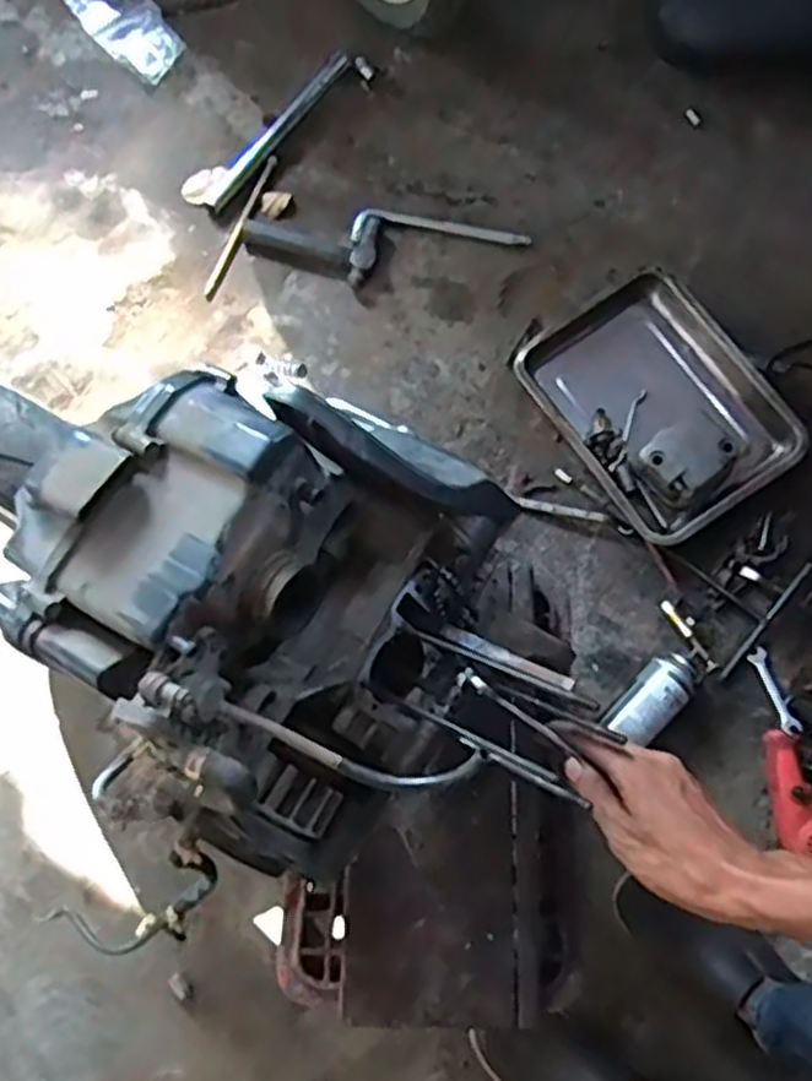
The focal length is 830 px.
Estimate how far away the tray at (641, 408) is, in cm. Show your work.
Edge pixels: (591, 303), (741, 502)
Actual span ≈ 35.5 cm
Apparent span = sqrt((741 - 591)^2 + (502 - 303)^2) = 249 px
Distance = focal length * actual span / apparent span = 830 * 35.5 / 249 = 118.3 cm
